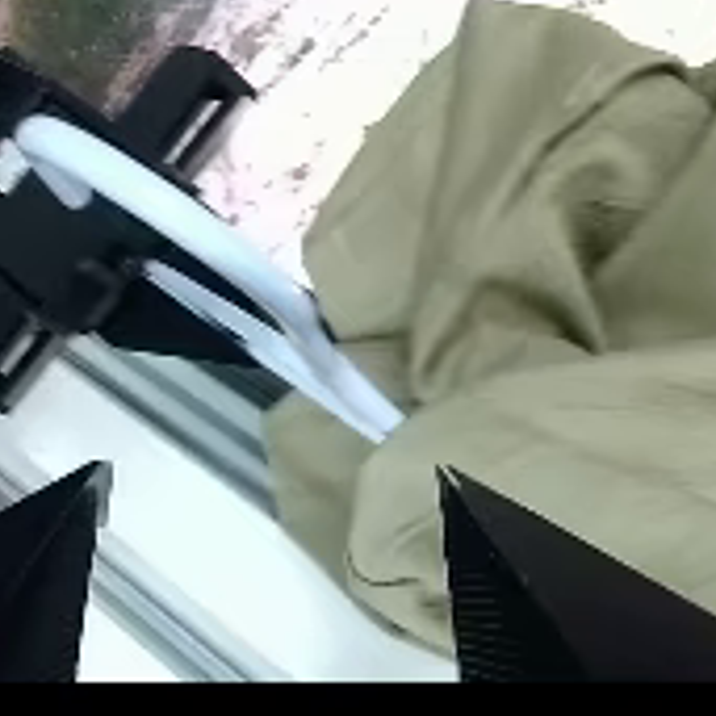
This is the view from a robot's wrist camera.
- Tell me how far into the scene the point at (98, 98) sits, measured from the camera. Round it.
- About 0.57 m.
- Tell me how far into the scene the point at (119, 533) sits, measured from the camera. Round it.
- About 0.54 m.
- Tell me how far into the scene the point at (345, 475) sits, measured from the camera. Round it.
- About 0.48 m.
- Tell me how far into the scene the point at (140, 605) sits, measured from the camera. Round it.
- About 0.53 m.
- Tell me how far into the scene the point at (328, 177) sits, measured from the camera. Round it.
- About 0.50 m.
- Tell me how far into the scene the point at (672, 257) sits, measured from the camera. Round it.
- About 0.42 m.
